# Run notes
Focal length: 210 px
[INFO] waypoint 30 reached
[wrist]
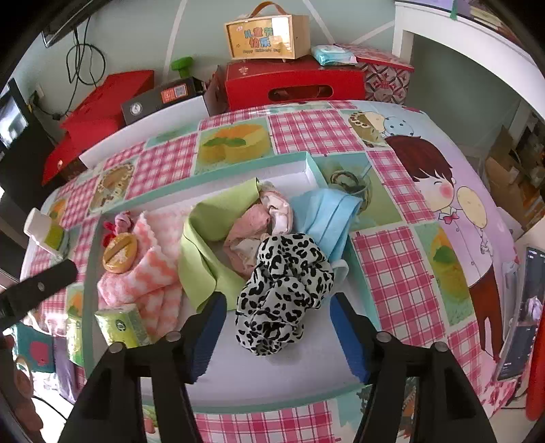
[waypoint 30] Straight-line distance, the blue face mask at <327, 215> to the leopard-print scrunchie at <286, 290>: 6.7 centimeters.
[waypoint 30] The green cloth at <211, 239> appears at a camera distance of 19.0 centimeters.
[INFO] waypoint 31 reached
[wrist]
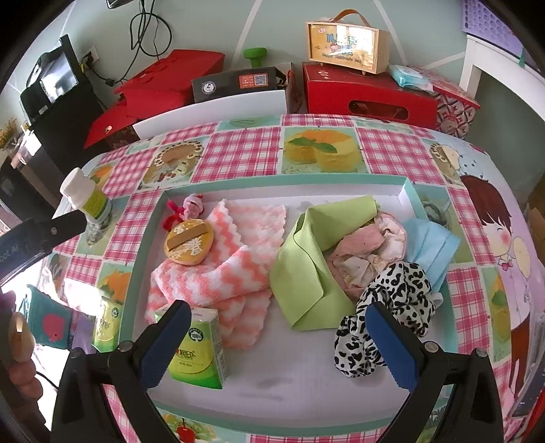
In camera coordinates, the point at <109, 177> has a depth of 33.3 centimeters.
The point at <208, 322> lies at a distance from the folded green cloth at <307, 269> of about 7.8 centimeters.
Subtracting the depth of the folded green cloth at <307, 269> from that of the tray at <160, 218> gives 7.3 centimeters.
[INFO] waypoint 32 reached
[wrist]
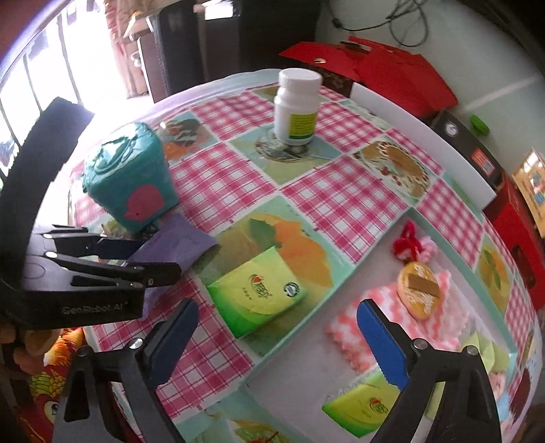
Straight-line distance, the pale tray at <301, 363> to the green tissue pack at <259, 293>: 6.5 centimeters.
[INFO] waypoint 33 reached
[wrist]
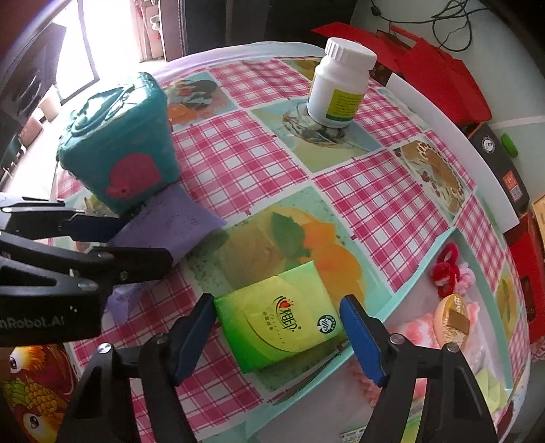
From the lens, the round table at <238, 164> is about 17.2 centimeters away.
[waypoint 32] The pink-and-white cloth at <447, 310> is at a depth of 15.5 centimeters.
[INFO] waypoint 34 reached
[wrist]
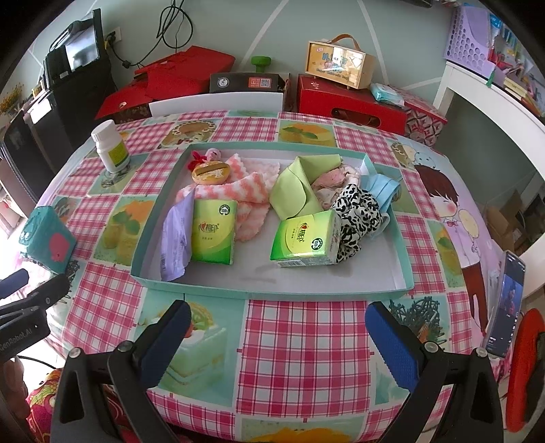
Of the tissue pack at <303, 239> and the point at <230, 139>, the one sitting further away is the point at <230, 139>.
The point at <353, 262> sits 22.3 centimeters from the camera.
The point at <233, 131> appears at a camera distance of 37.3 centimeters.
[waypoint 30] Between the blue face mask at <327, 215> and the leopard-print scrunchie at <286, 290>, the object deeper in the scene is the blue face mask.
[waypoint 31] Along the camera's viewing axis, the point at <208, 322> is 12.4 centimeters out.
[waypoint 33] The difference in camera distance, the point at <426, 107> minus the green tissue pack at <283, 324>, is 16.6 centimeters.
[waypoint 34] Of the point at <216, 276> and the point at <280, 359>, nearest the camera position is the point at <280, 359>.
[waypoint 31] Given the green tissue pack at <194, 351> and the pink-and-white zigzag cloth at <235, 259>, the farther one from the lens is the pink-and-white zigzag cloth.
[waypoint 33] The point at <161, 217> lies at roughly 12.6 centimeters from the camera.
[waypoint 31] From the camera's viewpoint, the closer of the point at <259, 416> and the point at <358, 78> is the point at <259, 416>.
